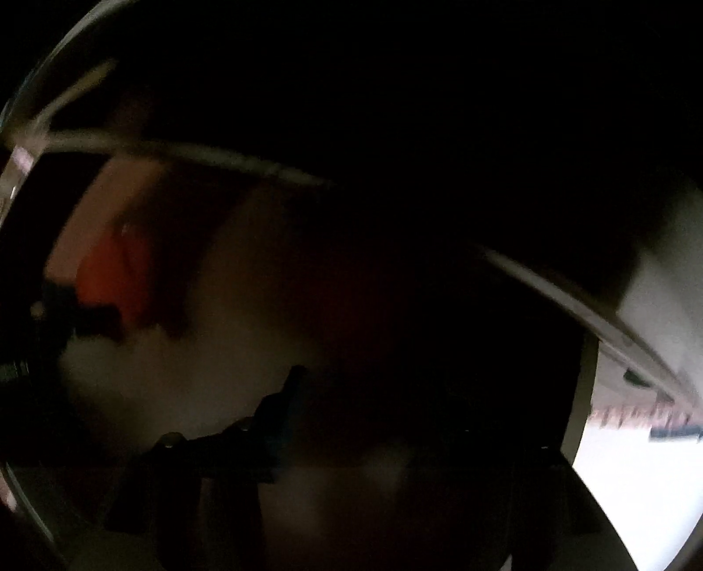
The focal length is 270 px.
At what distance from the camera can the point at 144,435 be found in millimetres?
117

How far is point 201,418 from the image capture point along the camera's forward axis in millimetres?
127
